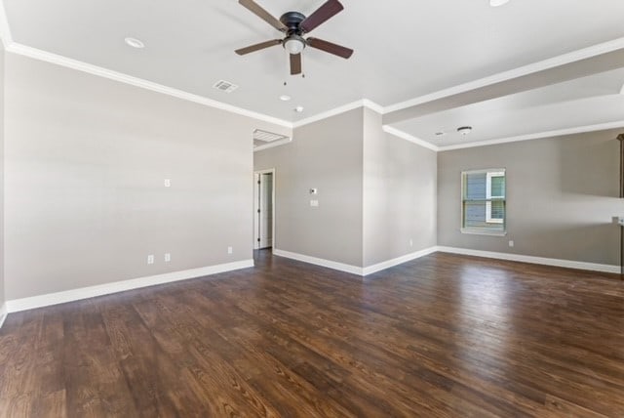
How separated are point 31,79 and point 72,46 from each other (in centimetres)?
66

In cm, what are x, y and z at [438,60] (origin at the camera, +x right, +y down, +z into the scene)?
(154, -182, 325)

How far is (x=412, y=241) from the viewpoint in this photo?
6180 mm

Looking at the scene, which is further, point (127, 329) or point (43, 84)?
point (43, 84)

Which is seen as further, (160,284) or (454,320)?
(160,284)

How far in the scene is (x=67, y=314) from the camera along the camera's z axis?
2.98 metres

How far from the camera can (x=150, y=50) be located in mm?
3125

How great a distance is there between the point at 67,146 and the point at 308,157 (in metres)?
3.78

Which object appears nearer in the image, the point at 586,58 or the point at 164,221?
the point at 586,58

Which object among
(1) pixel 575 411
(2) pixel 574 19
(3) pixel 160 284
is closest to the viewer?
(1) pixel 575 411

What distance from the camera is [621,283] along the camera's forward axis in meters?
4.25

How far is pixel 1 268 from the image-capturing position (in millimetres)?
2863

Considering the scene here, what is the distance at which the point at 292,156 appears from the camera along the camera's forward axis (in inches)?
237

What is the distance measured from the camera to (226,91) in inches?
167

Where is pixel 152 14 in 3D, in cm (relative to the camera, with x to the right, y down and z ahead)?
(-151, -184, 252)

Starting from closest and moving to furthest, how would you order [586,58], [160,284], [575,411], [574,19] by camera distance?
[575,411] → [574,19] → [586,58] → [160,284]

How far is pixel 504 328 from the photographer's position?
2.71 metres

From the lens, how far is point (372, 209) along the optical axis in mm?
4879

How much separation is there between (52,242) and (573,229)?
8.63 m

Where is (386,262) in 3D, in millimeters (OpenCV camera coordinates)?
(1472, 1049, 5246)

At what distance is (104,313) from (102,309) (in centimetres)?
15

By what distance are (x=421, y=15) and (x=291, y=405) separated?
338 centimetres

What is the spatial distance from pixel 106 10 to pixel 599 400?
4928 mm
